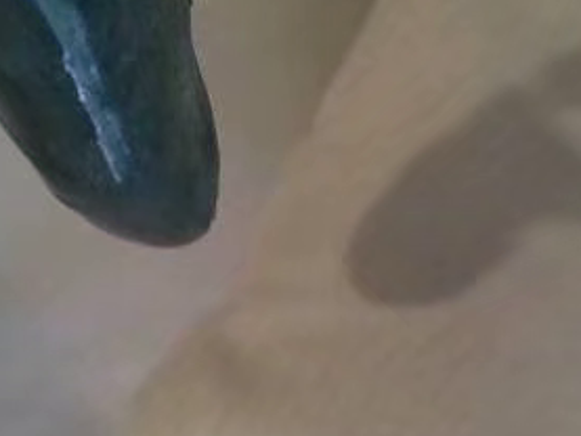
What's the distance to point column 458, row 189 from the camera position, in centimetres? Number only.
13.4
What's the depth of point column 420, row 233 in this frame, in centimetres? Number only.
13.2
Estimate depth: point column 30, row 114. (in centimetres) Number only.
7.2
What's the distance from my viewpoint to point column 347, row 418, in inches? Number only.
4.6
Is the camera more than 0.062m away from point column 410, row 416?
yep
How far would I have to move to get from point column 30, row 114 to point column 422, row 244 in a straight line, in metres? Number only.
0.074
